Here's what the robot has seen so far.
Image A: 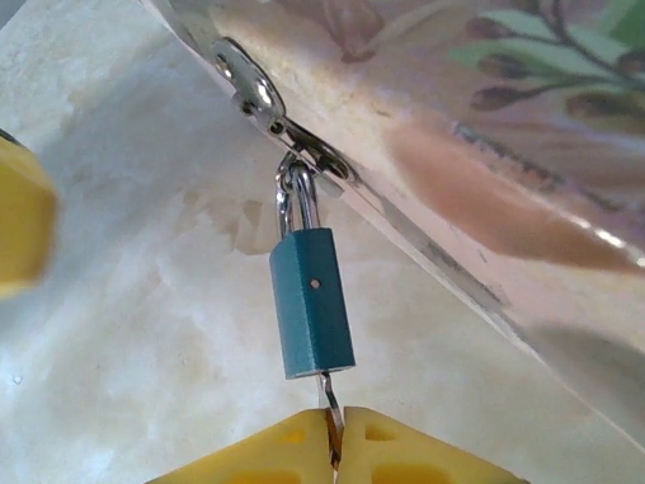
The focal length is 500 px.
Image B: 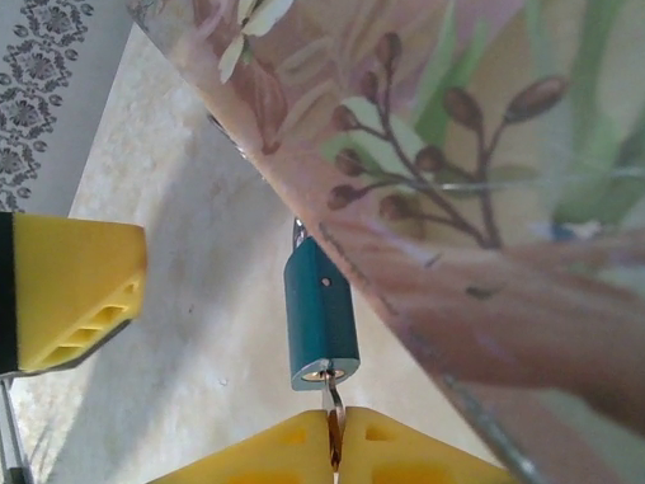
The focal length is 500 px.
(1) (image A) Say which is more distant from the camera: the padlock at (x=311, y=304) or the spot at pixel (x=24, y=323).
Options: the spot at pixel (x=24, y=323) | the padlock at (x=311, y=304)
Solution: the spot at pixel (x=24, y=323)
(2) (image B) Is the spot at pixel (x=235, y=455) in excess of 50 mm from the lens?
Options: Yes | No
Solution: Yes
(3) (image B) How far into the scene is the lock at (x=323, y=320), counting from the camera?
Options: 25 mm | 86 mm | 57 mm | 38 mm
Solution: 86 mm
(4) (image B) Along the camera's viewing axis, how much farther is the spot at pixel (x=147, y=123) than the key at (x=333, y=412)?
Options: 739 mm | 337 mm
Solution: 337 mm
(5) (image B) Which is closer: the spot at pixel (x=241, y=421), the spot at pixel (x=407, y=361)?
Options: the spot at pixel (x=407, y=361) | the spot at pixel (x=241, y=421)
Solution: the spot at pixel (x=407, y=361)
